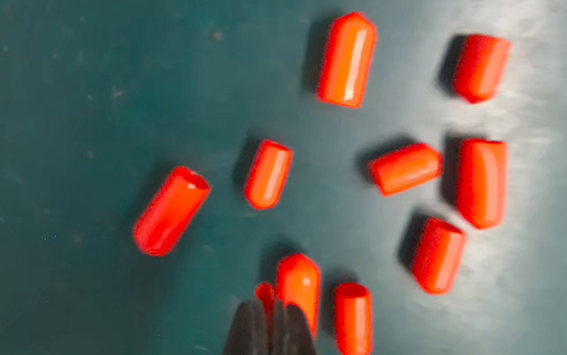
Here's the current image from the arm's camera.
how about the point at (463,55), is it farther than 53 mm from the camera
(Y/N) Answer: Y
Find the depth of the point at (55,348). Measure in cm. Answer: ~13.7 cm
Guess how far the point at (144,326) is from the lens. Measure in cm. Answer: ~13.8 cm
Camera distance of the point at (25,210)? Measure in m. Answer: ~0.125 m
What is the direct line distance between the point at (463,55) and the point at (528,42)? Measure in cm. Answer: ~2.1 cm
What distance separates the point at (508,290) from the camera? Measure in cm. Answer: ~14.7 cm
